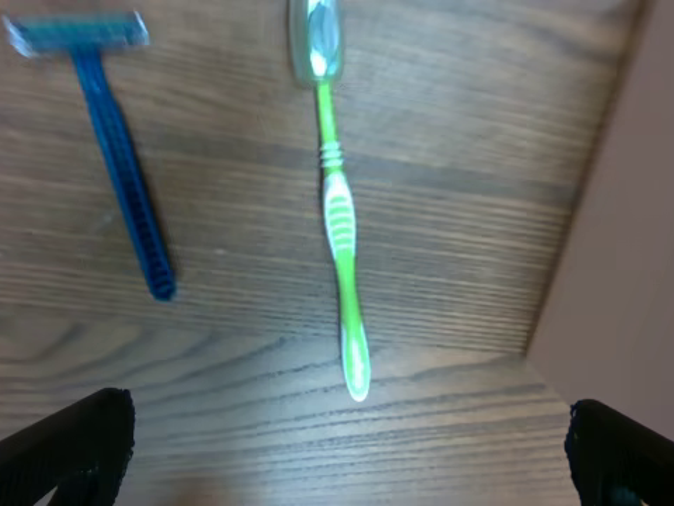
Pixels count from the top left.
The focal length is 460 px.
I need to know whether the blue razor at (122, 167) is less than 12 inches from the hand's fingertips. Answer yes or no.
yes
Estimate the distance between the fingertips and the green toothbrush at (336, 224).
11.4 centimeters
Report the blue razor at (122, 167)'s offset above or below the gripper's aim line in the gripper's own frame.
2.3 centimeters up
